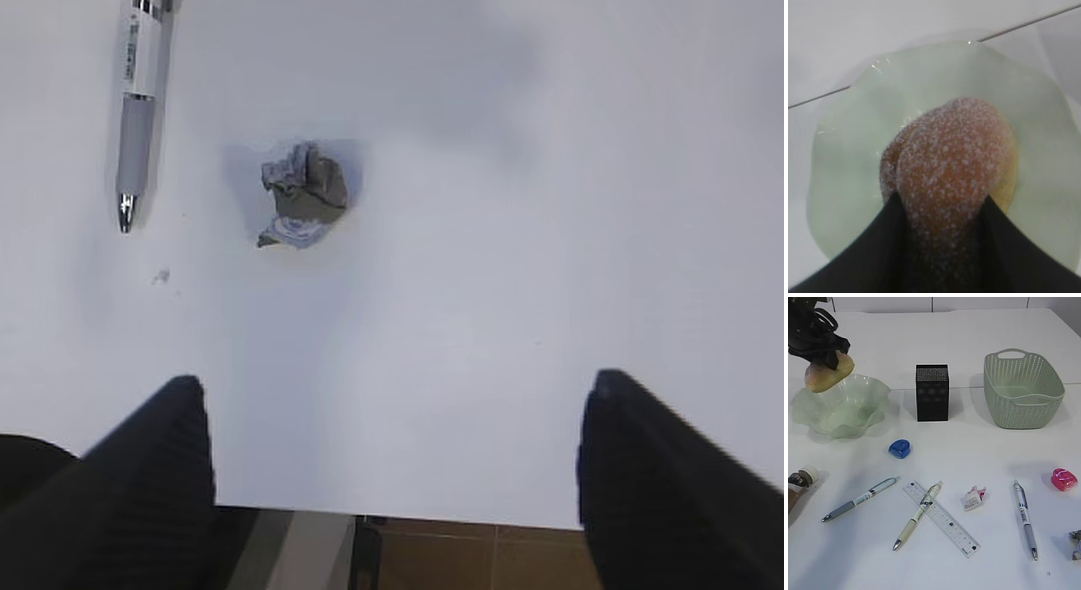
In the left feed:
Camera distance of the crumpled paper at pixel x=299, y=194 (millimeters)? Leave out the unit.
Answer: 288
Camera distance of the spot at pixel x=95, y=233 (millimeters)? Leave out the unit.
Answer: 321
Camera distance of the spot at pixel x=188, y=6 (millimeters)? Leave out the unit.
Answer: 304
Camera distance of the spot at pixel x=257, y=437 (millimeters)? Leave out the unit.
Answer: 335
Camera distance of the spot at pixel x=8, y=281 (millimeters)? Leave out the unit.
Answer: 327
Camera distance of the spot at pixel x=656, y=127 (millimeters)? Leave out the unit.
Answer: 304
